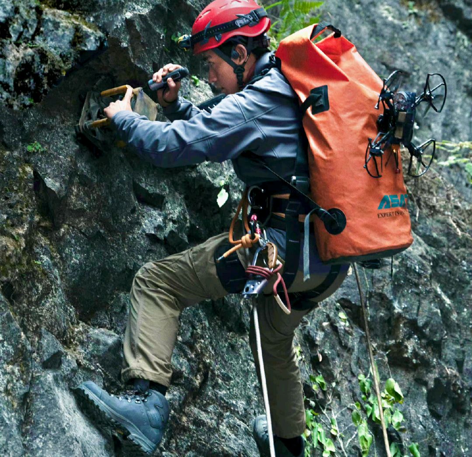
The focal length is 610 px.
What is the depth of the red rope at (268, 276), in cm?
395.7
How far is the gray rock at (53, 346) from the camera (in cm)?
397.5
